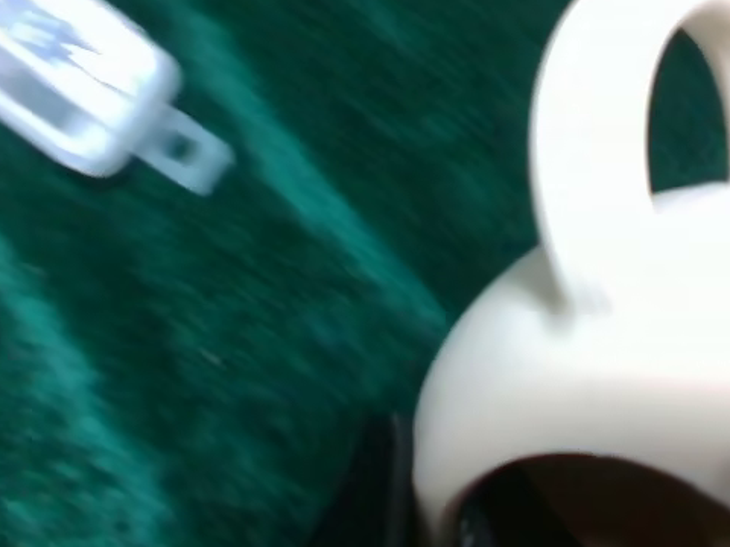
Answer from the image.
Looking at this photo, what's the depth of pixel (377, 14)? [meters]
The camera is 0.234 meters from pixel (377, 14).
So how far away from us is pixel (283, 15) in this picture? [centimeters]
Estimated at 23.2 centimeters.
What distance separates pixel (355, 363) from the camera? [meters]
It's roughly 0.258 meters from the lens.
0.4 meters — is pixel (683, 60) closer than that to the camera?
yes
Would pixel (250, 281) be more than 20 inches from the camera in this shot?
no
